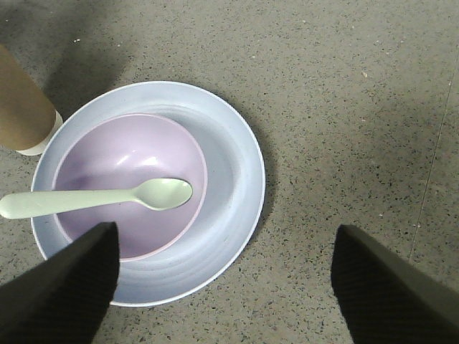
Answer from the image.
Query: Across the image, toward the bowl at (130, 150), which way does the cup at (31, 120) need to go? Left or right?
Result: Right
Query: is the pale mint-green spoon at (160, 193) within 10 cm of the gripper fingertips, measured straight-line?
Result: No
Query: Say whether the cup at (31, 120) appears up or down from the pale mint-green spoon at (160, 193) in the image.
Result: Up
